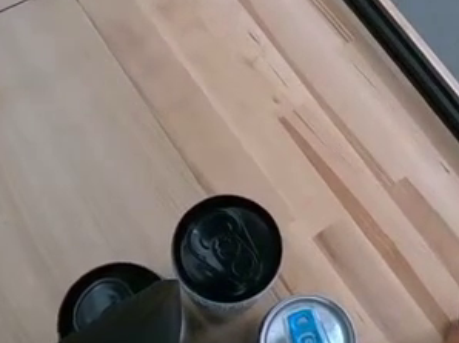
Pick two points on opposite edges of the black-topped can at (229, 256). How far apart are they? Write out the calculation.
True size ≈ 5.5 cm
Edges: (186, 213), (264, 290)
Size in pixels = √((264 - 186)² + (290 - 213)²) = 110 px
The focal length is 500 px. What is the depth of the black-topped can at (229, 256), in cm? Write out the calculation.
Depth = focal length · true size / size in pixels = 500 · 5.5 / 110 = 25.0 cm
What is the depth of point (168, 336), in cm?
9.3
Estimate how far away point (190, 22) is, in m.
0.50
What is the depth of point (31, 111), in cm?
40.9
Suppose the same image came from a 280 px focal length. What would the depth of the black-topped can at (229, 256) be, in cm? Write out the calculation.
Depth = focal length · true size / size in pixels = 280 · 5.5 / 110 = 14.0 cm
